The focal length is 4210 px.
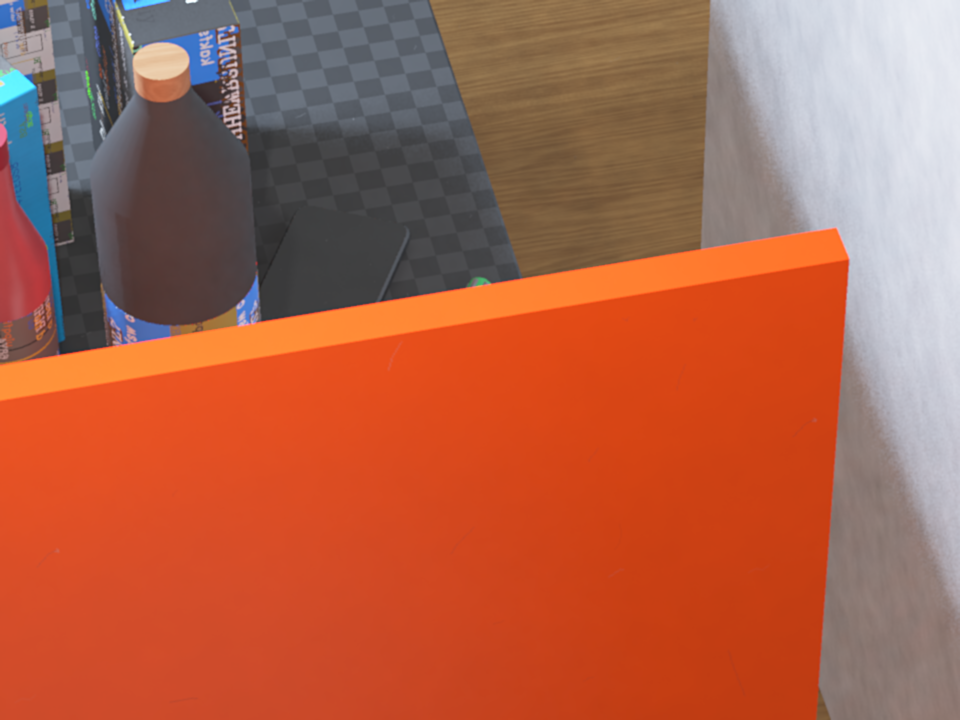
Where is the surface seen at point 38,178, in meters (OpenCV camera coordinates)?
(-0.256, -0.105, 2.444)

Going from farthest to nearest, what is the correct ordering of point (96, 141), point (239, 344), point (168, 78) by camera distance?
point (96, 141) > point (168, 78) > point (239, 344)

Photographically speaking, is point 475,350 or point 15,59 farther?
point 15,59

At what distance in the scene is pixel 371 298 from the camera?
2.554 m

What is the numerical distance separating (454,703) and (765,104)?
1.360 meters

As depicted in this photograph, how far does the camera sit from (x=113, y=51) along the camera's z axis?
2486 mm

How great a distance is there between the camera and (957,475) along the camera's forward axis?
2850 mm

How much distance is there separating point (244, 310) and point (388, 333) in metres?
0.597

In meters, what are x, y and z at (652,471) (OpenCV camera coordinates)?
(0.076, 0.049, 1.858)

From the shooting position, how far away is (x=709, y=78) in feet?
11.201

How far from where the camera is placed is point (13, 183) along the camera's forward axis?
2.432m

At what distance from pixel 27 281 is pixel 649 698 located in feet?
1.861

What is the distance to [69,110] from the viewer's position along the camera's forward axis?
2.689m

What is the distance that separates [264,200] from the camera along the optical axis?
262.8cm

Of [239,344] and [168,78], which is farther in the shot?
[168,78]

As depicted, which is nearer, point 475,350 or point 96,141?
point 475,350

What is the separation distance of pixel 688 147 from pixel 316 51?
45.33 inches

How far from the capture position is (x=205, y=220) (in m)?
2.281

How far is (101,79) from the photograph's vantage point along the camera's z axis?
100.81 inches

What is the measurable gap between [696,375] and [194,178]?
0.525 m

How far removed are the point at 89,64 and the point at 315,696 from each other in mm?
778

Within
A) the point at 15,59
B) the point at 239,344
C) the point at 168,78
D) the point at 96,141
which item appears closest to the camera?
the point at 239,344

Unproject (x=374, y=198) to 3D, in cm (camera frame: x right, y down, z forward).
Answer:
(-6.6, -10.1, 262.8)
